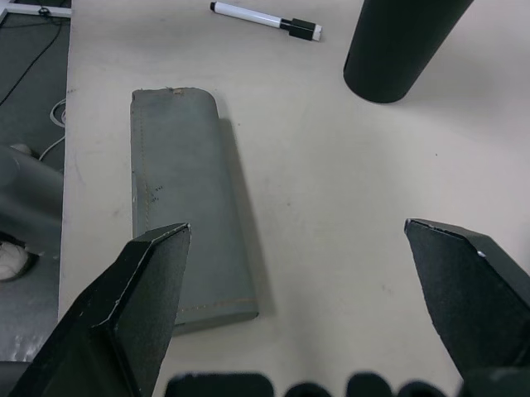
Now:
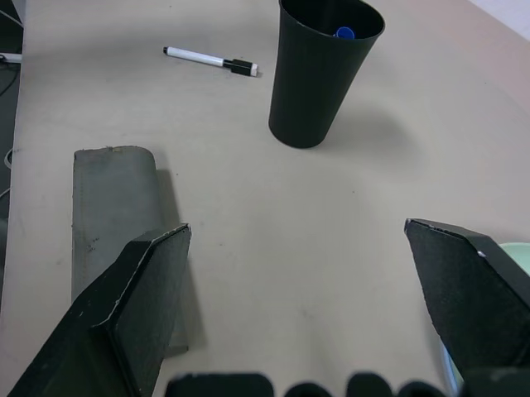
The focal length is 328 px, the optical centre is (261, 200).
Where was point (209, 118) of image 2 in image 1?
[274, 64]
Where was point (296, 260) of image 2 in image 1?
[374, 227]
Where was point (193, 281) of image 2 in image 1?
[259, 242]
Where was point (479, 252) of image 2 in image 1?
on the gripper
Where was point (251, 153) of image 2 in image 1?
[321, 104]
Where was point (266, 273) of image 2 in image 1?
[340, 239]
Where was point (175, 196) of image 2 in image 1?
[237, 148]
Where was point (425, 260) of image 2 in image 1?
on the gripper
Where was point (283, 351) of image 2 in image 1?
[360, 327]
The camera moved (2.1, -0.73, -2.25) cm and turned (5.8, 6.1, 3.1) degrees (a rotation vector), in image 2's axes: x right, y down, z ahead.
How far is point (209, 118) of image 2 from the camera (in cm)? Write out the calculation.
Same point in image 1: (274, 64)
Lens distortion: small
Corrected for the turn = (274, 64) rotated by (-5.8, -6.1, -3.1) degrees = (233, 102)
Shift in x = 233 - 209 = 24 px
Pixels from centre = 233 - 261 = -28 px
Depth = (focal length * move right - pixels from centre * move ahead) / shift = (328 * 2.1 - (-28) * (-2.25)) / 24 = (688.8 - 63) / 24 = 625.8 / 24 = 26.1 cm
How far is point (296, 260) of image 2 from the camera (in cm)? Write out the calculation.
Same point in image 1: (374, 227)
Lens distortion: small
Corrected for the turn = (374, 227) rotated by (-5.8, -6.1, -3.1) degrees = (339, 254)
Shift in x = 339 - 296 = 43 px
Pixels from centre = 339 - 261 = 78 px
Depth = (focal length * move right - pixels from centre * move ahead) / shift = (328 * 2.1 - 78 * (-2.25)) / 43 = (688.8 - (-175.5)) / 43 = 864.3 / 43 = 20.1 cm
